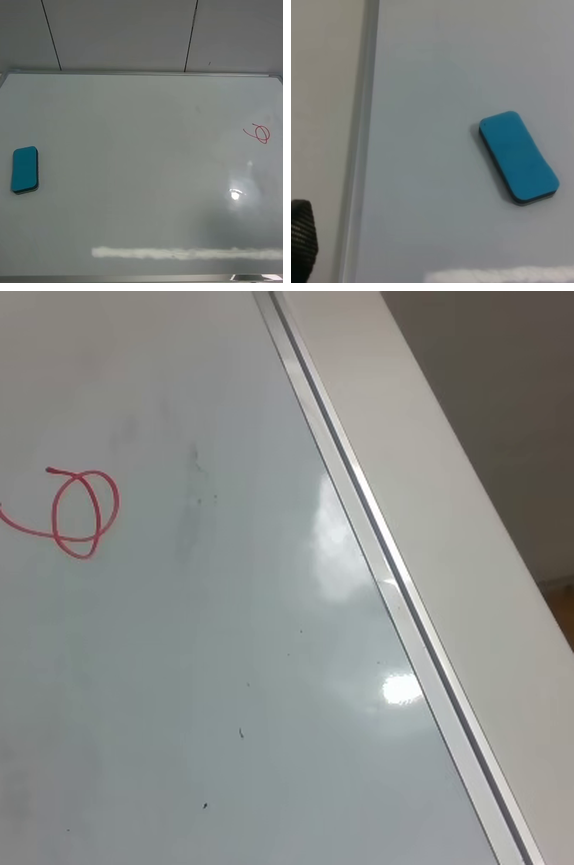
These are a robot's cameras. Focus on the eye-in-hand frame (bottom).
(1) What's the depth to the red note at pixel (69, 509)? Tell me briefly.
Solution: Roughly 481mm from the viewpoint.
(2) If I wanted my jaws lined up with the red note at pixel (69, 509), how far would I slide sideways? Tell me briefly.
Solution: Best guess: 85mm left.
